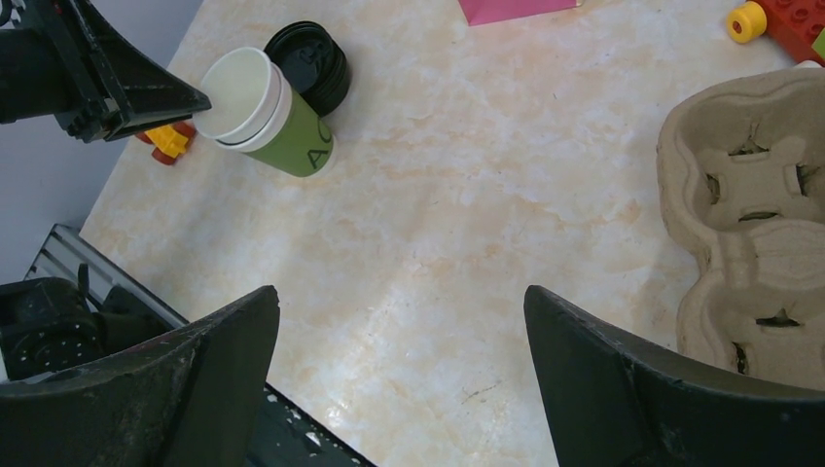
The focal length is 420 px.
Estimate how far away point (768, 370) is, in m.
0.245
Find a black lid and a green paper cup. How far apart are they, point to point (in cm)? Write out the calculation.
Black lid: at (302, 49), depth ≈ 46.9 cm
Green paper cup: at (262, 124), depth ≈ 35.5 cm
Offset across the image ≈ 11.5 cm
Depth offset = 46.9 - 35.5 = 11.4 cm
Total distance = √(offset across the image² + depth offset²) = √(11.5² + 11.4²) = 16.2 cm
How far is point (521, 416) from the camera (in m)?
0.323
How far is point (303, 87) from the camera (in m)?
0.455
